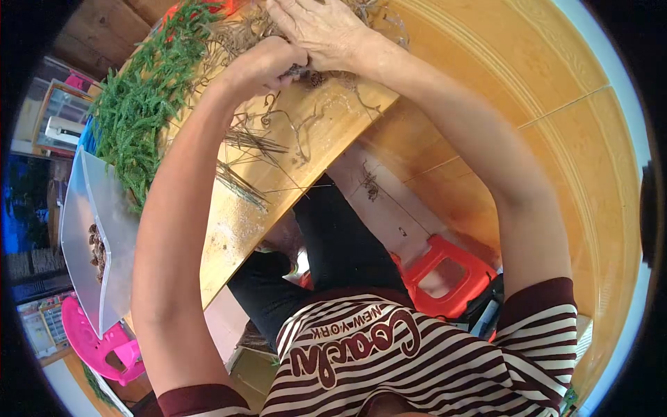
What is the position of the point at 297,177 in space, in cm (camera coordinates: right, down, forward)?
(-4.8, -5.1, 29.7)

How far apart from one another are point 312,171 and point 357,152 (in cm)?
77.3

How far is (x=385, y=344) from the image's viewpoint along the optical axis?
0.761 feet

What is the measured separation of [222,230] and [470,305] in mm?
687

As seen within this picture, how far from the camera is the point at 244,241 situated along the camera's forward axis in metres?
0.30

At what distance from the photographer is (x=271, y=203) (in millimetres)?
299

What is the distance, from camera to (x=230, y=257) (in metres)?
0.30

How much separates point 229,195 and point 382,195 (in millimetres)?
821

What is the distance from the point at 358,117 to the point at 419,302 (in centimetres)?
56.6

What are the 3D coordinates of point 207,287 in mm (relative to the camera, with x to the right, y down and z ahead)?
(-212, 126, 306)

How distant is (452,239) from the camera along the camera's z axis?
36.06 inches

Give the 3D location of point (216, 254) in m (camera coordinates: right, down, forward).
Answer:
(-0.184, 0.065, 0.304)

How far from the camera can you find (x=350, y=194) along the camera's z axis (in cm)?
106.3

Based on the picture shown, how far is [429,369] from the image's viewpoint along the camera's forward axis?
0.562 feet

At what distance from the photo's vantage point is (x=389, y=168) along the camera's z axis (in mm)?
981

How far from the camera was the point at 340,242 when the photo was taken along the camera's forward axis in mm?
501
